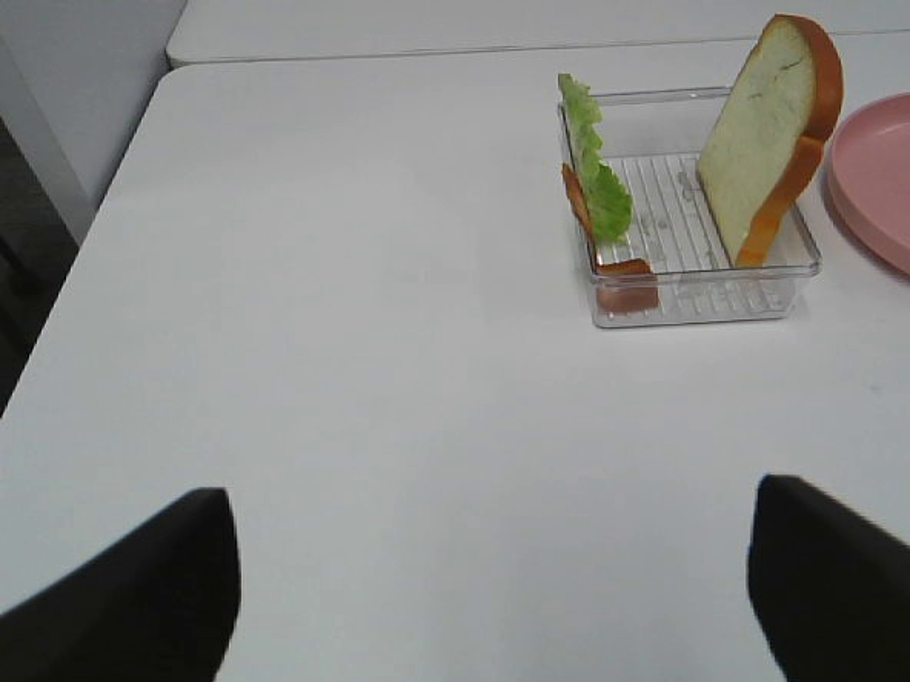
1. For the slice at pixel (763, 152), give the up-or-down offset from the gripper's boresight in the wrist image. Give it in centimetres.
1.1 up
2. Is the gripper to the left of the crust at pixel (807, 154) in the image? Write 1 for yes and 0 for no.
1
3. Looking through the wrist camera, do I go up or down to face the crust at pixel (807, 154) head-on?
up
4. How far do the fingertips need to slide left or right to match up with the slice at pixel (763, 152)? Give it in centimetres.
17.2 to the right
5. how far forward must the claw go to be level with the slice at pixel (763, 152)
Give it in centimetres. Just the number.
37.0
